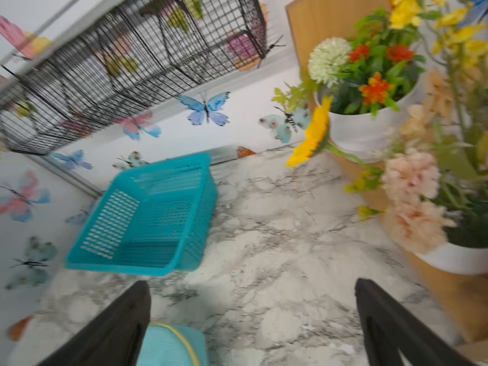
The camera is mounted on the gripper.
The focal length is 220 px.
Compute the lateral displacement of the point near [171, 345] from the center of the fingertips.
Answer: Left 4.1 in
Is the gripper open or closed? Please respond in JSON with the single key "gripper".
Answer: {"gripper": "open"}
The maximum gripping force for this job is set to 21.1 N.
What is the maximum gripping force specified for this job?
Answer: 21.1 N
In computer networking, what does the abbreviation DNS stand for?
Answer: Domain Name System
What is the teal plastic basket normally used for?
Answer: Holding or organising small items
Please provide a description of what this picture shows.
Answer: A marble-patterned surface holds a teal plastic basket and white pots of colourful flowers, with a black wire rack and butterfly decorations on the white wall behind.
